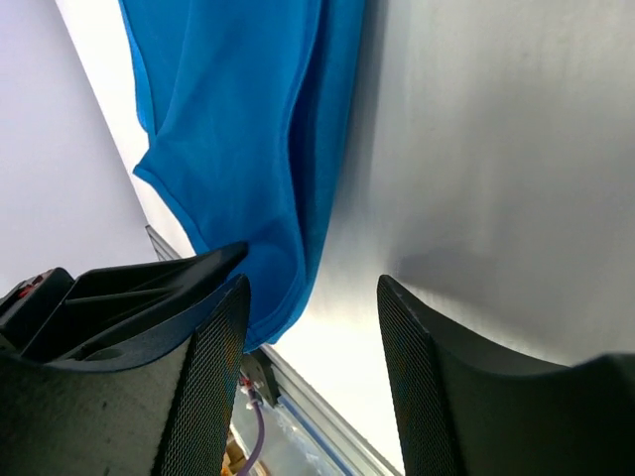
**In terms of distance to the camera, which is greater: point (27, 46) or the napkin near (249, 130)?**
point (27, 46)

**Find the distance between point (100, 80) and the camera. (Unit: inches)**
18.2 in

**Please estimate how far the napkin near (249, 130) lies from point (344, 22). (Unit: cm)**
7.6 cm

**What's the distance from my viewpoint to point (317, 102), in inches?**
5.0 in

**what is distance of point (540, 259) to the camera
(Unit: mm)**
98 mm

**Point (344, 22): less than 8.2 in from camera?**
yes

